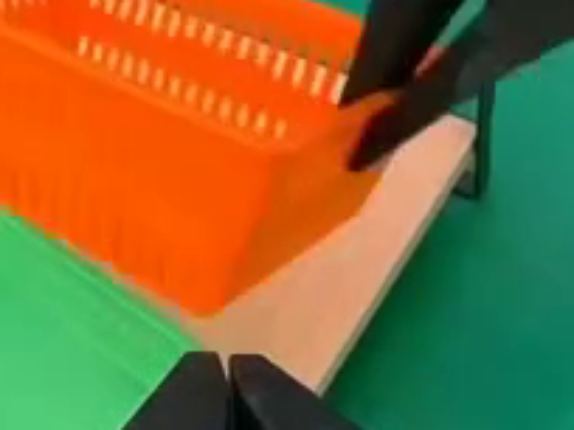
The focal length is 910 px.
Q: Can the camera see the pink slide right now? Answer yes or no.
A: no
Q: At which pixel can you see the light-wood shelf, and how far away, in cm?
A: 375,271, 33.9 cm
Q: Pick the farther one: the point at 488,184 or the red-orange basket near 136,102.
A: the point at 488,184
